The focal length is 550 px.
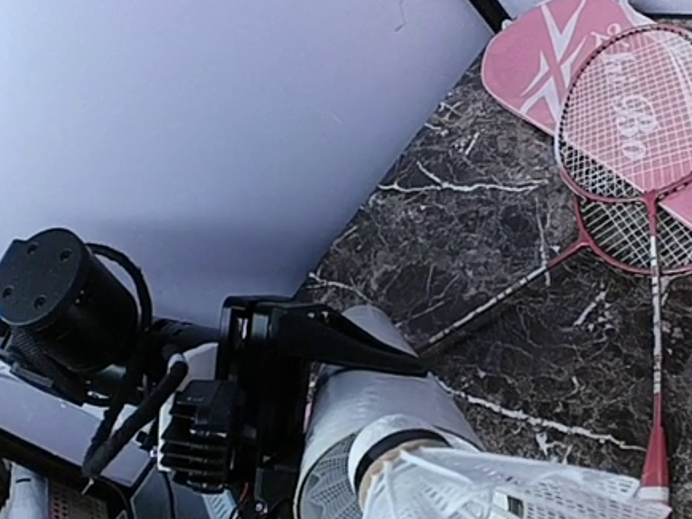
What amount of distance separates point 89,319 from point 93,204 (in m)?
0.478

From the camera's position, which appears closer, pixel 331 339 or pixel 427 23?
pixel 331 339

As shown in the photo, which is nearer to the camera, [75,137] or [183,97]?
[75,137]

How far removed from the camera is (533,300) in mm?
481

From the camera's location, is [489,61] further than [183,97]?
Yes

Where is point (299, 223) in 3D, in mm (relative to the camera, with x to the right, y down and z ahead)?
(-68, -53, 805)

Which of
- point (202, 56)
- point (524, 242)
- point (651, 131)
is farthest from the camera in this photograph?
point (202, 56)

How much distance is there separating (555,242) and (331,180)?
39.6cm

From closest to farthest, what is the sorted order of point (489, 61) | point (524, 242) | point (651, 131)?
point (651, 131), point (524, 242), point (489, 61)

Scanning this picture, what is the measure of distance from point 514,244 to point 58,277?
43.2 centimetres

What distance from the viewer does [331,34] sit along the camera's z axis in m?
0.748

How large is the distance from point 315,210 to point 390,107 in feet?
0.653

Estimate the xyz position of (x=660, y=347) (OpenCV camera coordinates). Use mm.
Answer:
(239, 66, 363)

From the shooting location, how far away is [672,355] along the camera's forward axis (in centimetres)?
35.4

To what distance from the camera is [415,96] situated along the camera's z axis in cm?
83.7

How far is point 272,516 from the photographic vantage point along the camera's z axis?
550 mm

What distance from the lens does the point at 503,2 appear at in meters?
0.812

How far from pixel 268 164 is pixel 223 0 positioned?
24.0cm

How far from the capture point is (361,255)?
718 millimetres

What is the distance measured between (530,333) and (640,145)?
210 millimetres

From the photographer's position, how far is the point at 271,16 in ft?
2.298

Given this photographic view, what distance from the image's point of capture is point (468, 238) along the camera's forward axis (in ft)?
1.936

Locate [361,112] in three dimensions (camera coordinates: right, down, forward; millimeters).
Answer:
(23, -222, 804)
